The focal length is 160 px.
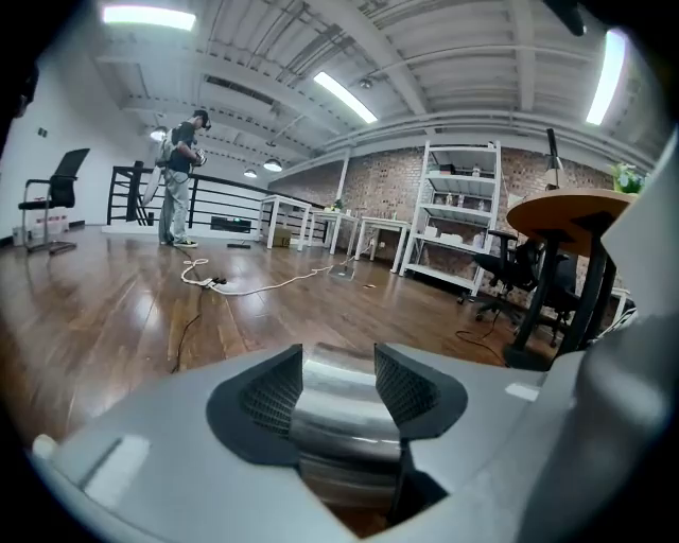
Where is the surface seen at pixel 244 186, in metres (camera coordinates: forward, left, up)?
(2.401, 1.664, 1.446)

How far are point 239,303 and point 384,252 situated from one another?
279.8cm

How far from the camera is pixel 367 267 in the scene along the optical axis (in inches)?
87.27

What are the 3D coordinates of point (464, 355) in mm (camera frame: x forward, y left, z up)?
(561, -564, -398)

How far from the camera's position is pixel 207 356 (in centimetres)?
34.0

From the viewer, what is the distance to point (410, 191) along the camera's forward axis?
265.9cm

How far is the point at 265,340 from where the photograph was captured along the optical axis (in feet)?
1.578

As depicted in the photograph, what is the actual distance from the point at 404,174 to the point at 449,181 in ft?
3.733

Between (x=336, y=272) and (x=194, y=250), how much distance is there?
145.9 centimetres

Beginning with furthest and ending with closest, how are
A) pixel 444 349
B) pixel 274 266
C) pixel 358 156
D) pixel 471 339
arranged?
pixel 358 156, pixel 274 266, pixel 471 339, pixel 444 349

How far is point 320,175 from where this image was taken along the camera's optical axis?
4.451 m

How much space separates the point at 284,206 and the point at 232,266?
5.588 ft

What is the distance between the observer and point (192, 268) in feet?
2.840

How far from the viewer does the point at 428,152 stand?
5.833 ft

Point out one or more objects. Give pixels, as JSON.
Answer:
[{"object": "steel wall", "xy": [340, 408]}]

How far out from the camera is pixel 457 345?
643 millimetres

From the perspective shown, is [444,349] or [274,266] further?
[274,266]

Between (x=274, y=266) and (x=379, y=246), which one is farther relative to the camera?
(x=379, y=246)
